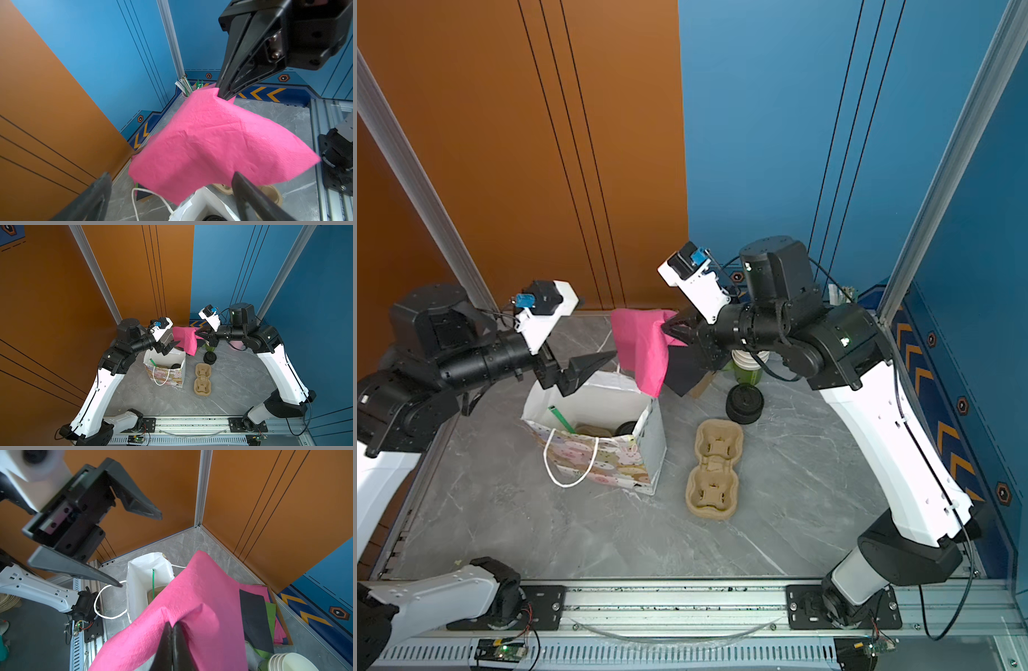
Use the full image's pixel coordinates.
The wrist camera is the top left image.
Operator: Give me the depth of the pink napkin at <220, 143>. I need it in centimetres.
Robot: 11.9 centimetres
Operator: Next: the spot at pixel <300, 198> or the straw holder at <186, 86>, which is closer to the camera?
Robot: The spot at pixel <300, 198>
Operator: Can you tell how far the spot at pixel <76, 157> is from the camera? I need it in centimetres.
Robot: 50.3 centimetres
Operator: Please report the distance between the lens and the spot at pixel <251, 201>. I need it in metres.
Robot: 0.073 metres
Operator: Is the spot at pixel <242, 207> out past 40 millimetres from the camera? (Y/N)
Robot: Y
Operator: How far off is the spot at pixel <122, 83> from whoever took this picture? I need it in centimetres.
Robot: 61.2 centimetres
